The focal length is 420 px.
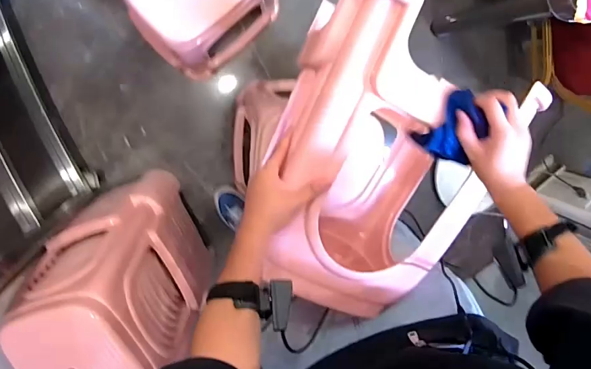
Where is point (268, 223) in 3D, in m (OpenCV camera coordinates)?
(-0.036, 0.053, 0.565)

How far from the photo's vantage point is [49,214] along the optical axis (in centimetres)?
101.7

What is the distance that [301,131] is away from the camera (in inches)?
23.98

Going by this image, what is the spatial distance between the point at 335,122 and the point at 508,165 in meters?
0.250

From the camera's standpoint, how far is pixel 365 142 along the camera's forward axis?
92.4cm

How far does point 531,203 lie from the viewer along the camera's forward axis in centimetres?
47.7

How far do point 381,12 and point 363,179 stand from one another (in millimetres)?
464

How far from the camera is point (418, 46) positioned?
53.43 inches

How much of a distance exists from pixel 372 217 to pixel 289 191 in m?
0.402

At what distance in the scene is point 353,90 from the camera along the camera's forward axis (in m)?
0.563

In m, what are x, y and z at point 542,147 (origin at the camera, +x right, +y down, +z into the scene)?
(0.984, -0.111, 1.443)

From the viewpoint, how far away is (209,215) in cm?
146.3

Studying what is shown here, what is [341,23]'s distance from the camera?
575mm

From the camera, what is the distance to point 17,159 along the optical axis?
1150mm

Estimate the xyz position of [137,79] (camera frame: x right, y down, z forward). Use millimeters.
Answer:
(-500, -318, 1207)
